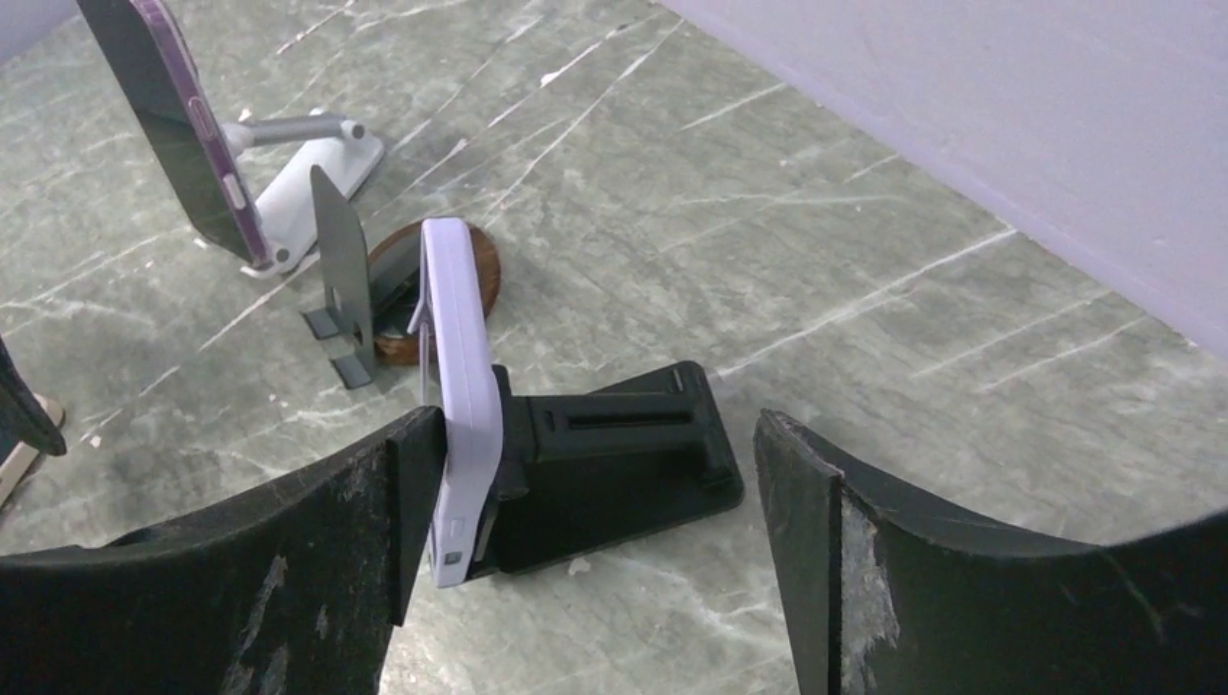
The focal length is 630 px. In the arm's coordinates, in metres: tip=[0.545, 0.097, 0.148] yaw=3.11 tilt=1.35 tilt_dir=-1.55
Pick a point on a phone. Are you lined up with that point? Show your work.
Phone: pixel (177, 136)
Where the gripper would land, going straight down: (681, 530)
Gap right in the picture ≈ -0.249 m
Gap up in the picture ≈ 0.194 m
Picture right, in the arm's axes = (cos(yaw), sin(yaw)) = (cos(3.11), sin(3.11)) = (-1.000, 0.032)
Picture up, in the arm's axes = (-sin(yaw), cos(yaw)) = (-0.032, -1.000)
Move = gap right · picture right + gap up · picture up = -0.249 · (-1.000, 0.032) + 0.194 · (-0.032, -1.000) = (0.243, -0.202) m
New position = tip + move = (0.545, 0.097) + (0.243, -0.202) = (0.788, -0.105) m
Length of the move = √(0.243² + (-0.202)²) = 0.316 m
Lined up (within 0.02 m)? 0.316 ≥ 0.02, so no
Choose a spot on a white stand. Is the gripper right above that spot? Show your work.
White stand: pixel (343, 148)
Where the gripper would land, going straight down: (681, 530)
Gap right in the picture ≈ -0.217 m
Gap up in the picture ≈ 0.254 m
Picture right, in the arm's axes = (cos(yaw), sin(yaw)) = (cos(3.11), sin(3.11)) = (-1.000, 0.032)
Picture up, in the arm's axes = (-sin(yaw), cos(yaw)) = (-0.032, -1.000)
Move = gap right · picture right + gap up · picture up = -0.217 · (-1.000, 0.032) + 0.254 · (-0.032, -1.000) = (0.209, -0.261) m
New position = tip + move = (0.545, 0.097) + (0.209, -0.261) = (0.754, -0.164) m
Length of the move = √(0.209² + (-0.261)²) = 0.334 m
Lined up (within 0.02 m)? 0.334 ≥ 0.02, so no
